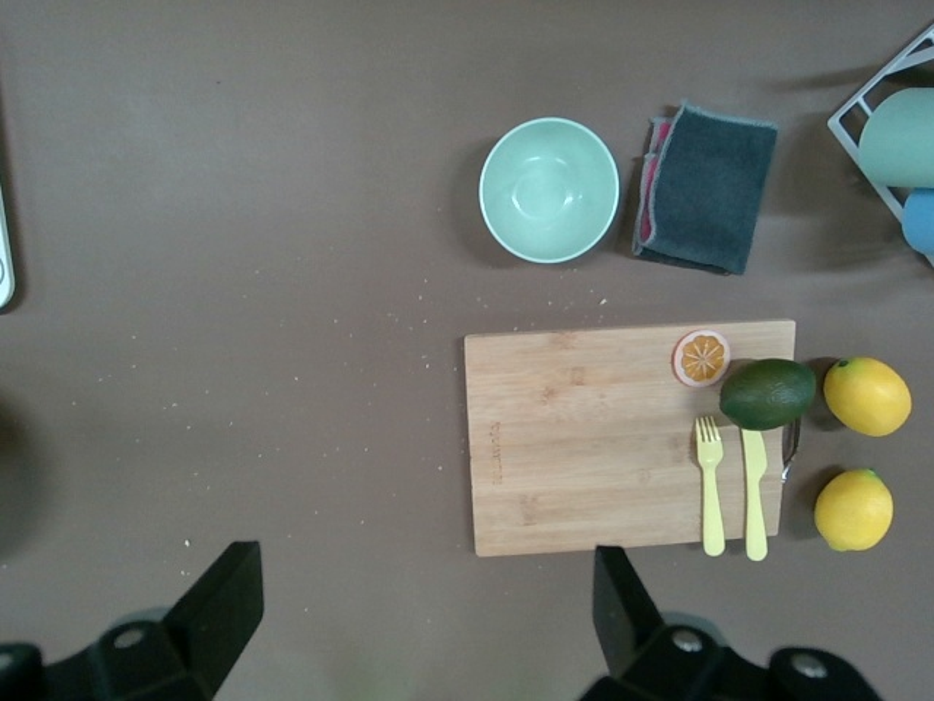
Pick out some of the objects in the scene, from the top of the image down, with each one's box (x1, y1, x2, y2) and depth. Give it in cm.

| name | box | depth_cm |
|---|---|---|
| white dish rack | [827, 25, 934, 222] | 52.6 |
| folded dark teal cloth | [633, 104, 778, 275] | 51.8 |
| mint green bowl | [479, 118, 620, 263] | 52.0 |
| wooden cutting board | [464, 320, 795, 556] | 57.5 |
| orange slice | [673, 330, 731, 387] | 55.6 |
| yellow lemon | [823, 356, 912, 437] | 53.5 |
| green avocado | [719, 358, 817, 431] | 51.1 |
| yellow fork | [695, 416, 725, 556] | 57.0 |
| yellow knife | [741, 429, 768, 561] | 58.1 |
| yellow lemon | [814, 469, 893, 552] | 56.2 |

